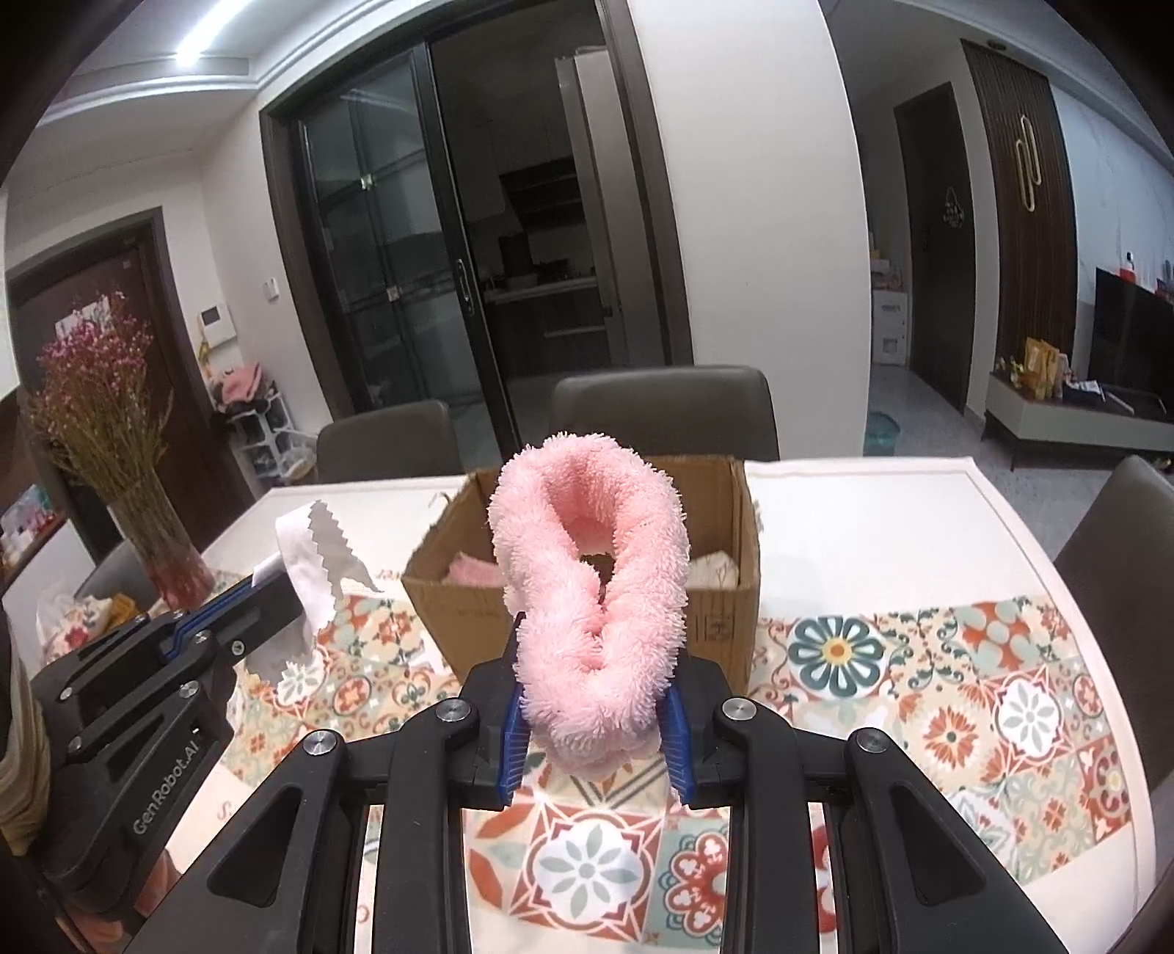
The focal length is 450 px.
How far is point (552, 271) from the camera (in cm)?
334.1
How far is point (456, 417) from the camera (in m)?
1.813
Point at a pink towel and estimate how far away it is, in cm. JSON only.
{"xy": [596, 664], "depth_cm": 9.1}
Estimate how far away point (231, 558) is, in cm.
67.0
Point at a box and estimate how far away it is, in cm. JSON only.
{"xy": [467, 621], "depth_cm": 28.9}
